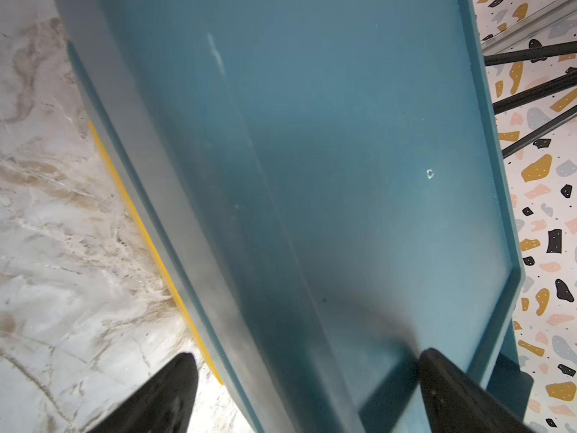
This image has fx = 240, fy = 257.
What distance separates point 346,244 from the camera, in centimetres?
7.7 centimetres
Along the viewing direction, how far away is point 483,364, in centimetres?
11.2 centimetres
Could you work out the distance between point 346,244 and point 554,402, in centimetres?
89.6 centimetres
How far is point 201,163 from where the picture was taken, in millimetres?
53 millimetres
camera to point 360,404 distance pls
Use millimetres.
72 millimetres
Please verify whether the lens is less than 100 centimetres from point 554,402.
yes
